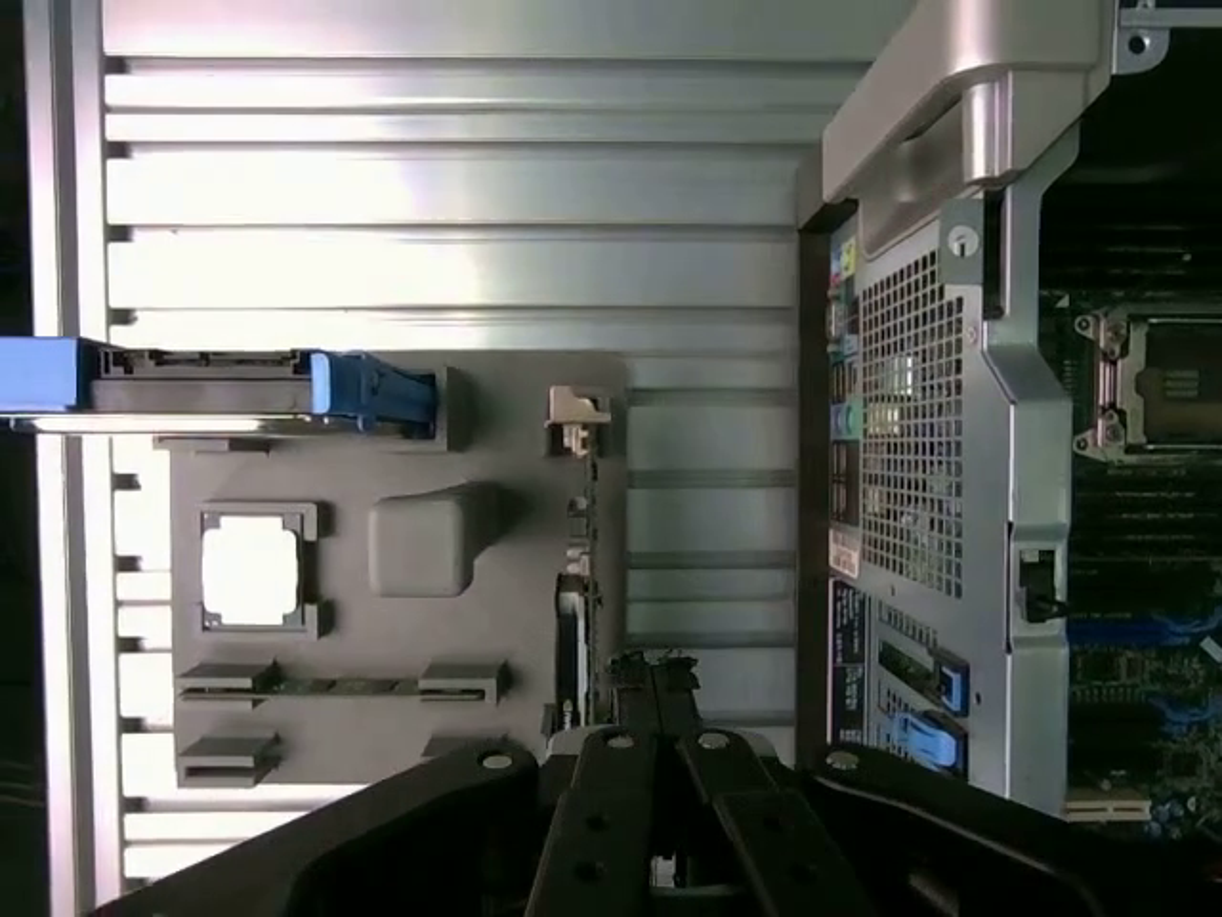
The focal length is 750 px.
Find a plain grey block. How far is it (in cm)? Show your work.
Position in the image: (426, 535)
Edges: (434, 491), (434, 597)
Size in the image = 597 − 491 = 106 px
True size ≈ 3.1 cm
Distance = focal length × true size ÷ size in the image = 750 × 3.1 ÷ 106 = 21.9 cm
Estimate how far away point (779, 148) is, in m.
0.359
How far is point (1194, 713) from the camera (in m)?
0.351
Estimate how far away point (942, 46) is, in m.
0.206
